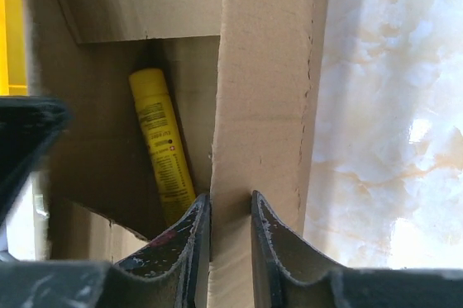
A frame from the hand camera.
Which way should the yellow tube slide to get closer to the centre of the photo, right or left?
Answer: Right.
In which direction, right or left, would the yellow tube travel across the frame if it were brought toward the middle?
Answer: Right.
